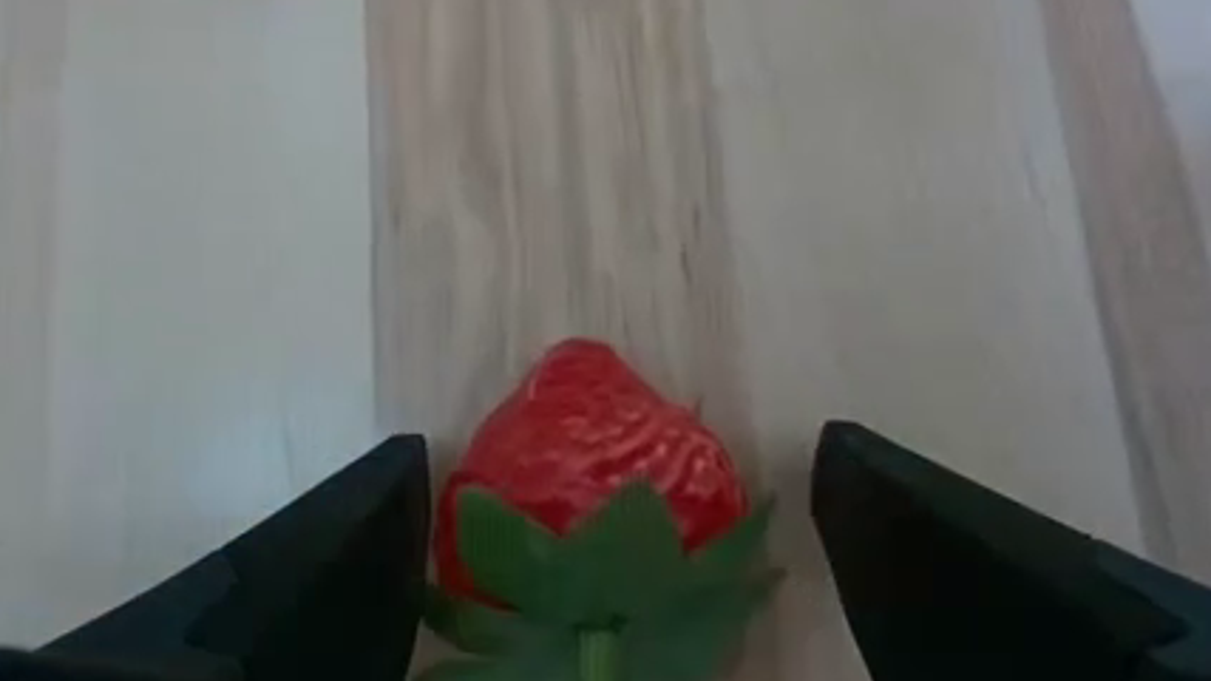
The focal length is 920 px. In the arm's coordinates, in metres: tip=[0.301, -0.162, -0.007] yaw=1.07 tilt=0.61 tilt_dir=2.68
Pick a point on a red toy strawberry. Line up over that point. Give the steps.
Red toy strawberry: at (582, 472)
Going straight down, the gripper lands at: (618, 471)
Error right in the picture ≈ -0.004 m
Error up in the picture ≈ -0.002 m
Picture right, in the arm's axes = (cos(yaw), sin(yaw)) = (cos(1.07), sin(1.07)) = (0.480, 0.877)
Picture up, in the arm's axes = (-sin(yaw), cos(yaw)) = (-0.877, 0.480)
Move = error right × picture right + error up × picture up = -0.004 × (0.480, 0.877) + (-0.002) × (-0.877, 0.480) = (0.000, -0.004) m
Goal = tip + move = (0.301, -0.162) + (0.000, -0.004) = (0.301, -0.166) m
Distance to move = √(0.000² + (-0.004)²) = 0.004 m
Lined up before moving (within 0.02 m)? 0.004 < 0.02, so yes
